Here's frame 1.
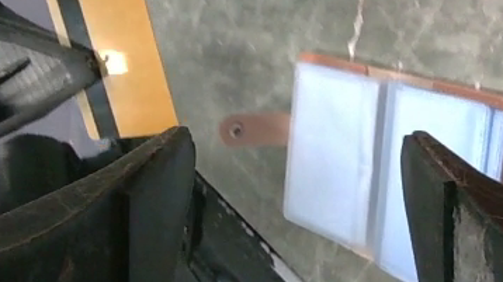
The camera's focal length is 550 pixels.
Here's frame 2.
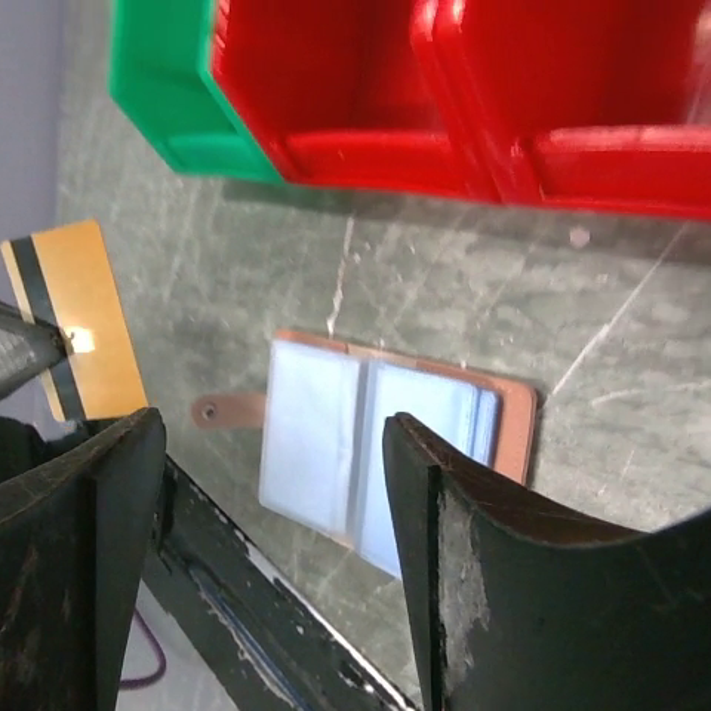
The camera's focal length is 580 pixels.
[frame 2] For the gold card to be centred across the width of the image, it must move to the right.
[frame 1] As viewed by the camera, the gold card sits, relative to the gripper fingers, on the left.
